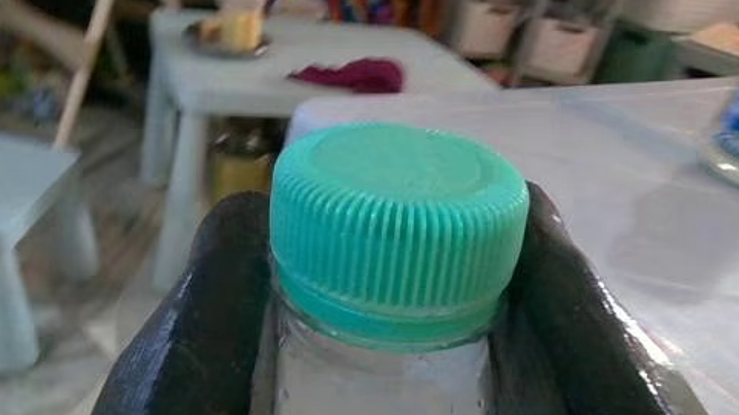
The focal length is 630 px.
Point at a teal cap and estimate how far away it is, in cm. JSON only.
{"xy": [397, 221], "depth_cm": 6.4}
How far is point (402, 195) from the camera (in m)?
0.067
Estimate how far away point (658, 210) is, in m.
0.340
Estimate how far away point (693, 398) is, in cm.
6.2
